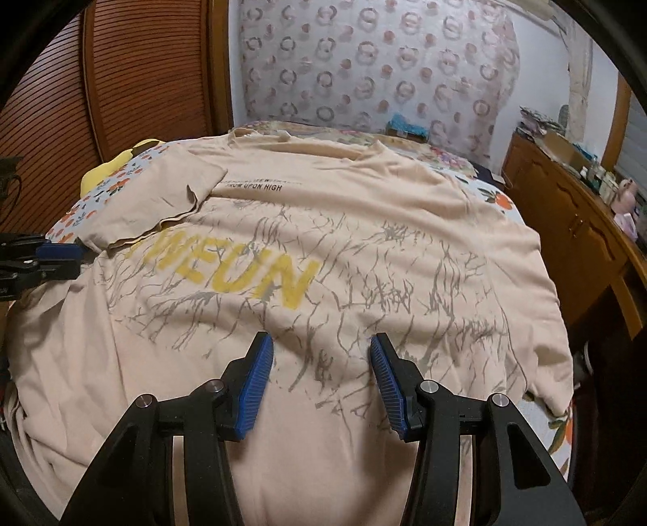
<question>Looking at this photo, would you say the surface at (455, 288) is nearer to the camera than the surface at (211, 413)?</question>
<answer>No</answer>
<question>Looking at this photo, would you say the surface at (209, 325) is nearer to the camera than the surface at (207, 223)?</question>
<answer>Yes</answer>
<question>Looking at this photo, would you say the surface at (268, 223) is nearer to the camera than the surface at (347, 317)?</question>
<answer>No</answer>
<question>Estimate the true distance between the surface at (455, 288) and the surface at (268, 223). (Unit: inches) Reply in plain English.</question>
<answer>Straight-line distance, the surface at (455, 288) to the surface at (268, 223): 6.2 in.</answer>
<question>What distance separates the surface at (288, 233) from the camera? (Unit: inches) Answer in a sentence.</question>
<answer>Measured from the camera, the surface at (288, 233) is 8.0 in away.</answer>
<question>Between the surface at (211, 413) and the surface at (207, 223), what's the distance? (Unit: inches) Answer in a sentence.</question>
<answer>Between the surface at (211, 413) and the surface at (207, 223), the distance is 7.6 in.</answer>
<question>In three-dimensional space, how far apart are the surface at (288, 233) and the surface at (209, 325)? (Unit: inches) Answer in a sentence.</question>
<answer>A straight line from the surface at (288, 233) to the surface at (209, 325) would be 3.8 in long.</answer>
